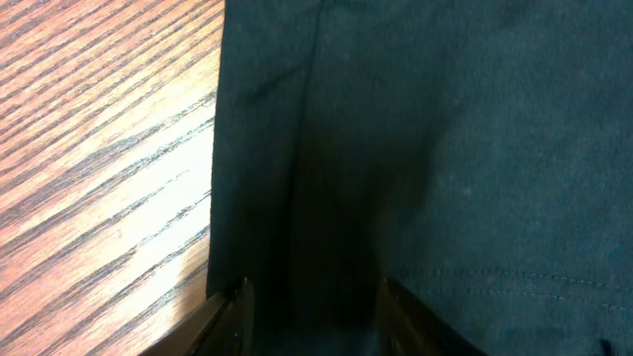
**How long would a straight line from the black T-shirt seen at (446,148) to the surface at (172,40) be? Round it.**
about 4 in

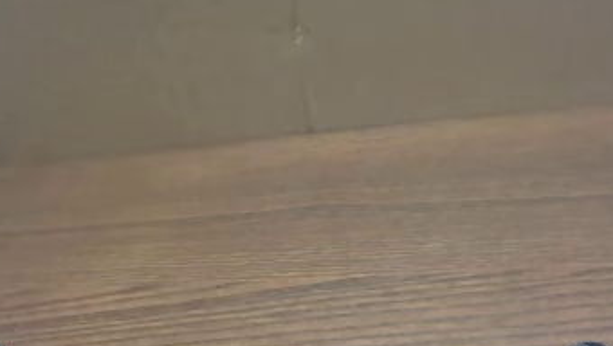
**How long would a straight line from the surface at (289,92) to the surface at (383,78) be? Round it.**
about 4 in

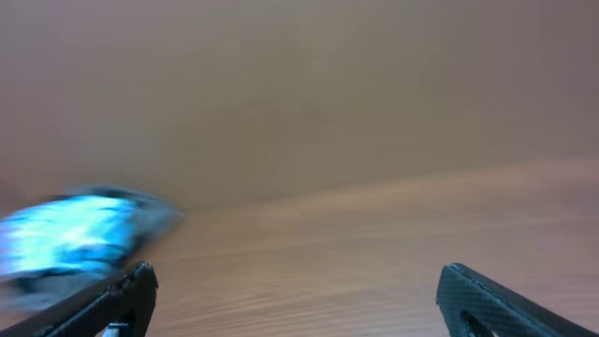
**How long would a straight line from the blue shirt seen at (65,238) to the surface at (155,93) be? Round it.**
about 13 in

